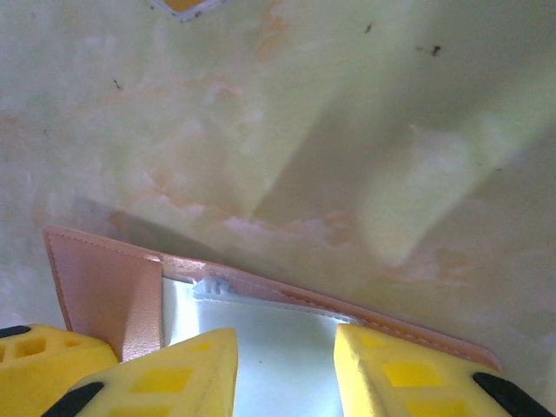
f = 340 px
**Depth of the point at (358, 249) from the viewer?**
9.2 cm

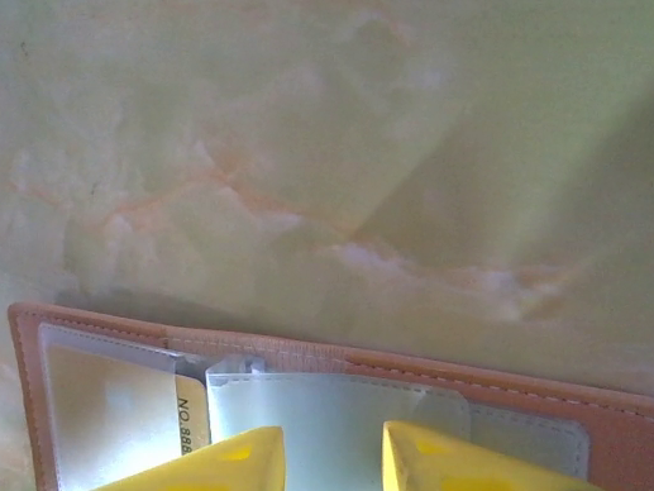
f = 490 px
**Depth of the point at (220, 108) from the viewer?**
10.4 cm

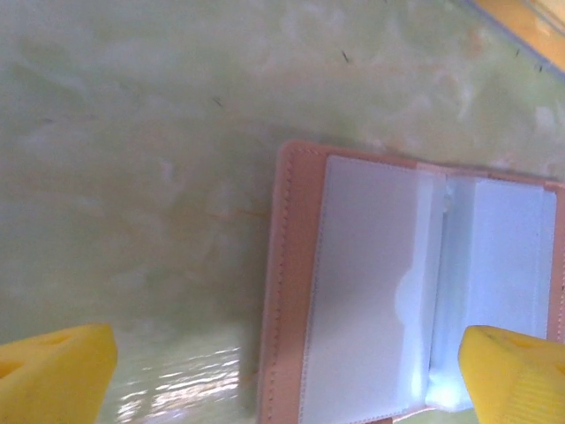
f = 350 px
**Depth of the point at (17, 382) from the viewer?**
6.1 cm

